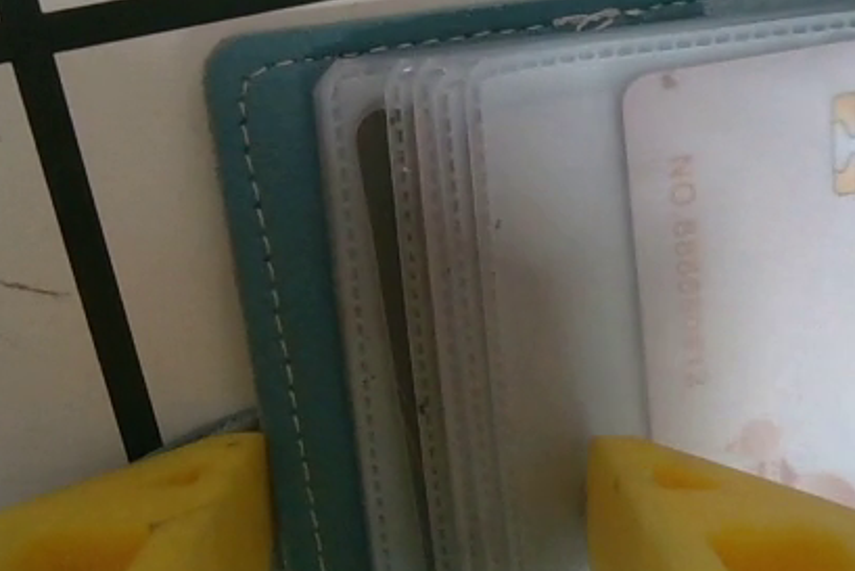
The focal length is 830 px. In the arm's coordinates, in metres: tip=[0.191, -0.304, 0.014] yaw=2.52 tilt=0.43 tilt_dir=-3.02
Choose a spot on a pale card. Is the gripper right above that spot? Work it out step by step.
Pale card: at (818, 291)
Going straight down, the gripper lands at: (428, 473)
Offset right in the image ~ 0.045 m
Offset up in the image ~ 0.019 m
Image right, in the arm's axes = (cos(yaw), sin(yaw)) = (cos(2.52), sin(2.52)) = (-0.813, 0.582)
Image up, in the arm's axes = (-sin(yaw), cos(yaw)) = (-0.582, -0.813)
Move = offset right * image right + offset up * image up = 0.045 * (-0.813, 0.582) + 0.019 * (-0.582, -0.813) = (-0.048, 0.011) m
Target = tip + move = (0.191, -0.304) + (-0.048, 0.011) = (0.143, -0.293) m
Distance to move = sqrt((-0.048)**2 + 0.011**2) = 0.049 m
Lined up (within 0.02 m)? 0.049 >= 0.02, so no
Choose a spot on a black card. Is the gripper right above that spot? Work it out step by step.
Black card: at (385, 272)
Going straight down, the gripper lands at: (428, 473)
Offset right in the image ~ -0.006 m
Offset up in the image ~ 0.025 m
Image right, in the arm's axes = (cos(yaw), sin(yaw)) = (cos(2.52), sin(2.52)) = (-0.813, 0.582)
Image up, in the arm's axes = (-sin(yaw), cos(yaw)) = (-0.582, -0.813)
Move = offset right * image right + offset up * image up = -0.006 * (-0.813, 0.582) + 0.025 * (-0.582, -0.813) = (-0.010, -0.024) m
Target = tip + move = (0.191, -0.304) + (-0.010, -0.024) = (0.181, -0.328) m
Distance to move = sqrt((-0.010)**2 + (-0.024)**2) = 0.026 m
Lined up (within 0.02 m)? 0.026 >= 0.02, so no
